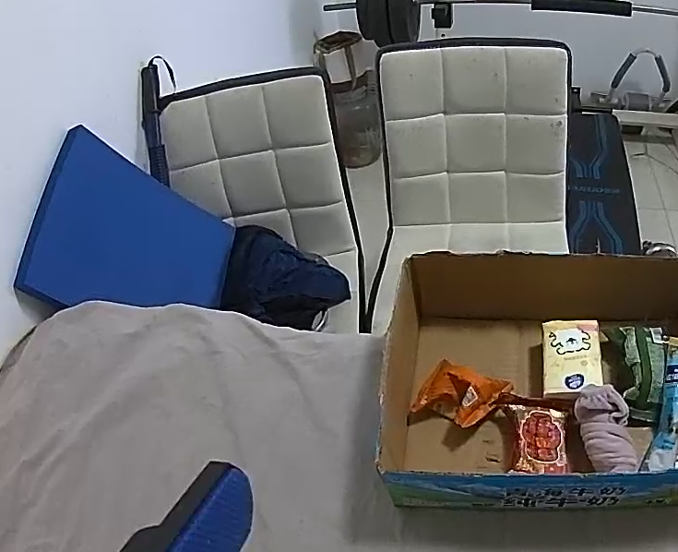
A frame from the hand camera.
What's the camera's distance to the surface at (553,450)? approximately 49.2 centimetres
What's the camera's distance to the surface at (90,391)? approximately 67.7 centimetres
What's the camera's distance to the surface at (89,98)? approximately 91.1 centimetres
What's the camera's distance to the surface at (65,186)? approximately 82.7 centimetres
